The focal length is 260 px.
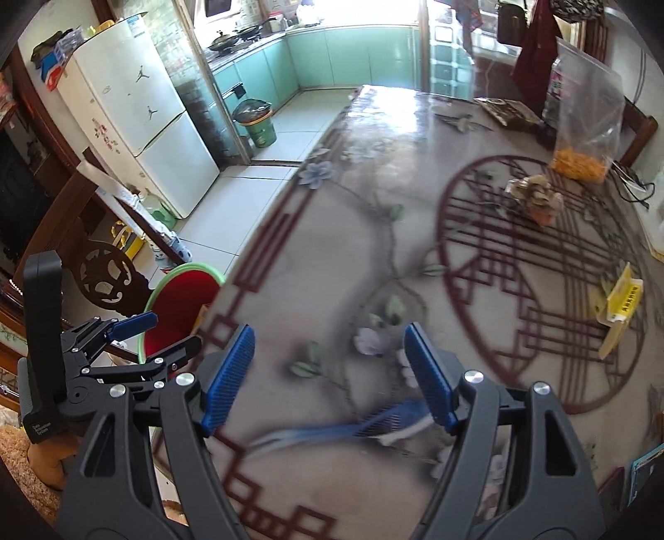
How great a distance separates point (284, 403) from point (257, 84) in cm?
240.8

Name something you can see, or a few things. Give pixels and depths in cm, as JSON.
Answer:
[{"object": "table", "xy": [332, 258], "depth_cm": 30.5}]

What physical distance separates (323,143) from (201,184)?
152.9cm

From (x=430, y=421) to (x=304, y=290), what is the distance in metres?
0.20

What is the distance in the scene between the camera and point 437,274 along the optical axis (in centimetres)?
27.0

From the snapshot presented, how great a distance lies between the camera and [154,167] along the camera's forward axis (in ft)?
3.98

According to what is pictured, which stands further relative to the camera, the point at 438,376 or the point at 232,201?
the point at 232,201

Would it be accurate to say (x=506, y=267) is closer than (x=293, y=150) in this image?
Yes

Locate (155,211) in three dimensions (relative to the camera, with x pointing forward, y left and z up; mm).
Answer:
(1413, 1189, 330)

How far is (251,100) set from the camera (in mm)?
1676

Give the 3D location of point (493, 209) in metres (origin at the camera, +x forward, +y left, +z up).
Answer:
(0.301, -0.228, 0.071)

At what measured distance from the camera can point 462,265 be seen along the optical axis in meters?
0.27

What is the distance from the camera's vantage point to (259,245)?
0.34 meters

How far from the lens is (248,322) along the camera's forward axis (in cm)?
27.9

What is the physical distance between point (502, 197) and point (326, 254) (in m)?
0.27

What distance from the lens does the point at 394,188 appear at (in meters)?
0.35

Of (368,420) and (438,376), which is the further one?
(368,420)

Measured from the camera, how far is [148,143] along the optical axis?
3.644 feet
